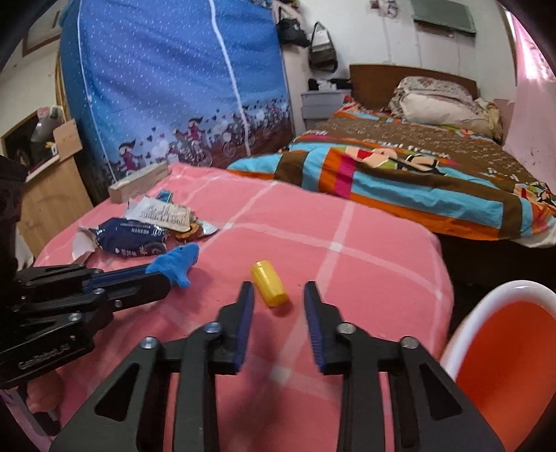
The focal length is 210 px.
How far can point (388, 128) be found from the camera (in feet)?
3.437

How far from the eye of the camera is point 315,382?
0.088 meters

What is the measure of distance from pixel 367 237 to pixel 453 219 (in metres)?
0.352

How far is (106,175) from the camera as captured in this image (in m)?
0.658

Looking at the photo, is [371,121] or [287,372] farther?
[371,121]

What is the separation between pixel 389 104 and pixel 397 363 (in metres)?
2.229

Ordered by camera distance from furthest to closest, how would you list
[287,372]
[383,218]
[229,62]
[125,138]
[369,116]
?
[369,116] → [229,62] → [125,138] → [383,218] → [287,372]

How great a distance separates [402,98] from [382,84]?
489 mm

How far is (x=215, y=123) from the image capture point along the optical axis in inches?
38.25

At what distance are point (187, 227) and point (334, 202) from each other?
153mm

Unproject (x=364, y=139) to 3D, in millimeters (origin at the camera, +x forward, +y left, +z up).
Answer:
(853, -406, 424)

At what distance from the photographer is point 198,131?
2.976 ft

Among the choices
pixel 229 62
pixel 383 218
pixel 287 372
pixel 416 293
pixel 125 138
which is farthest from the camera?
pixel 229 62

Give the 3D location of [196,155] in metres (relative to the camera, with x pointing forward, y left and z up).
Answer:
(0.937, 0.383, 0.369)

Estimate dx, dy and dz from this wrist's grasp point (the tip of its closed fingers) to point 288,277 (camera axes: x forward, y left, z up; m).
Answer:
(0.014, -0.008, 0.005)

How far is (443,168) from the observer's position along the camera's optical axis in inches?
19.56

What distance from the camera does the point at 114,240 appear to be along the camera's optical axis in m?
0.173

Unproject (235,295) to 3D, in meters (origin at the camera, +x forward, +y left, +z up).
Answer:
(0.136, 0.027, -0.042)

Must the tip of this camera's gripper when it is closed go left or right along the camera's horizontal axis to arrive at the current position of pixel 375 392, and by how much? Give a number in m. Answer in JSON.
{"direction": "right", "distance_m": 0.029}

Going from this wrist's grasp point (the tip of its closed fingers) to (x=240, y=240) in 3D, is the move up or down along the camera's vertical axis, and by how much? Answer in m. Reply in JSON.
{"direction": "up", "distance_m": 0.030}

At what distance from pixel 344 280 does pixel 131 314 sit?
15.5 cm

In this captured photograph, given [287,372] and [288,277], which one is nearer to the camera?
[287,372]

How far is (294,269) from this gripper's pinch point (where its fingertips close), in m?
0.025

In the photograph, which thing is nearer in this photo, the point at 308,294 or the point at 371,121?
the point at 308,294

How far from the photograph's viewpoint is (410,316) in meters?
0.117

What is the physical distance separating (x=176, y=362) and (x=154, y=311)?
81mm

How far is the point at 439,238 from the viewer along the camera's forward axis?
0.369 metres
